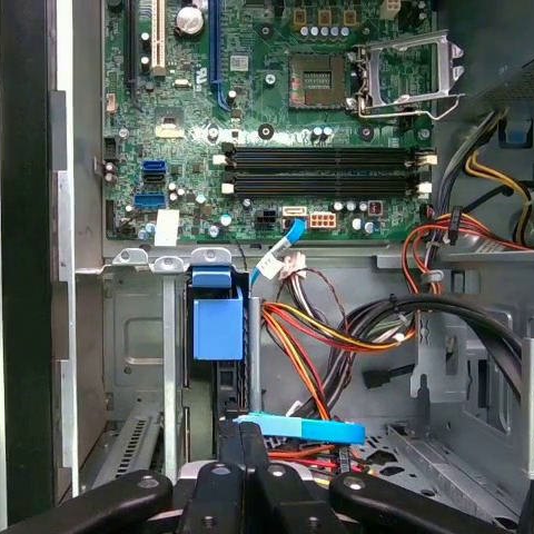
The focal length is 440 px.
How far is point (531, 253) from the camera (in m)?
0.22
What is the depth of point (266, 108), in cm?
32.7
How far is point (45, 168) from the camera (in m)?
0.17
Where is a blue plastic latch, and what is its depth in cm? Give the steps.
Position in the image: (218, 327)
Opposite edges: (218, 299), (218, 359)
Span in the image = 359 - 299 = 60 px
Actual span ≈ 2.6 cm
Depth = focal length · actual span / span in the image = 440 · 2.6 / 60 = 19.1 cm
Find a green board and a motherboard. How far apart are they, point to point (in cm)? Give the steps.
Green board: pixel (161, 117), depth ≈ 32.6 cm
Motherboard: pixel (238, 130), depth ≈ 32.7 cm
Difference across the image ≈ 5.8 cm
Depth difference = 32.7 - 32.6 = 0.1 cm
Straight-line distance = √(difference across the image² + depth difference²) = √(5.8² + 0.1²) = 5.8 cm
